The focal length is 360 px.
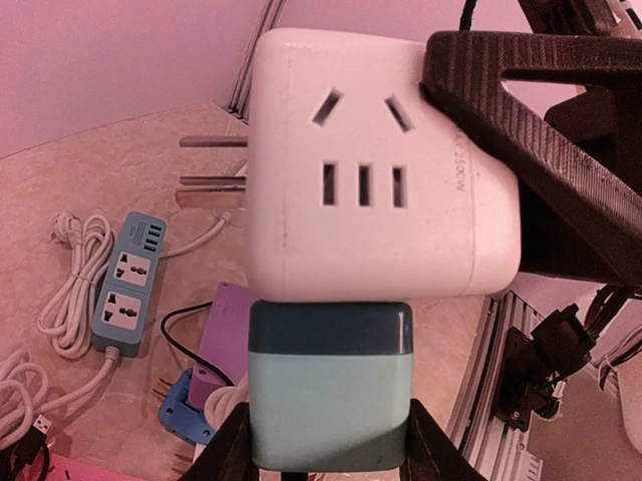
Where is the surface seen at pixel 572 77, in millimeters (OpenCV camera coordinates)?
(58, -38, 61)

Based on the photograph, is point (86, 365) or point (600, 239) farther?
point (86, 365)

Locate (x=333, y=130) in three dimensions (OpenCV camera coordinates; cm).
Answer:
(0.2, -2.0, 6.3)

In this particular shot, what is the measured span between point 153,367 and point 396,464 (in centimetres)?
28.7

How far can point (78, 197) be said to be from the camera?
0.393 meters

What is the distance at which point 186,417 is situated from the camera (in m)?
0.261

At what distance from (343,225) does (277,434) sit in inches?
2.08

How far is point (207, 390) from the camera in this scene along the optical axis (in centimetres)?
26.1

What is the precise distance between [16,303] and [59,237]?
0.293 feet

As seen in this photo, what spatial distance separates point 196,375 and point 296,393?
217 millimetres

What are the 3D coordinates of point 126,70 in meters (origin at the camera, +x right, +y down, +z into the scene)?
(-0.331, -0.289, 0.490)

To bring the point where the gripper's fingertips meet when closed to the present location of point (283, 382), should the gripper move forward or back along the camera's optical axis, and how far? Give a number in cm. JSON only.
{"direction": "back", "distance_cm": 1.7}

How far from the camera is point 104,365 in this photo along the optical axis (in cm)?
25.7

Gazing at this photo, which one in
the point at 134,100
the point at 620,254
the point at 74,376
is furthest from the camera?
the point at 134,100

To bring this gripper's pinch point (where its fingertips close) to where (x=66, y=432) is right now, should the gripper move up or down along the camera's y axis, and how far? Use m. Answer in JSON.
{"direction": "down", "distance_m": 0.110}

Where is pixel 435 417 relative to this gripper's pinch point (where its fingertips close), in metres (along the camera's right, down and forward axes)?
(0.134, 0.160, 0.279)

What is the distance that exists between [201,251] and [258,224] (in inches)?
15.21

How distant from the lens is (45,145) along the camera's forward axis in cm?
42.8

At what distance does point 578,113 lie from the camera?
0.101 m

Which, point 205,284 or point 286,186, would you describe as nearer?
point 286,186

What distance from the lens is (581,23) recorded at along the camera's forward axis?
3.60 inches

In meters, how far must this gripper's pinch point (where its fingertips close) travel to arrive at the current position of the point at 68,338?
0.271

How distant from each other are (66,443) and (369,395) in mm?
288

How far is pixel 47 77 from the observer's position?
0.370 meters

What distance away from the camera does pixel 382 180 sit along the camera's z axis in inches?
2.51

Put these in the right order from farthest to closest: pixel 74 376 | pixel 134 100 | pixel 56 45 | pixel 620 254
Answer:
1. pixel 134 100
2. pixel 56 45
3. pixel 74 376
4. pixel 620 254

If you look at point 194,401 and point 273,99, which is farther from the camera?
point 194,401
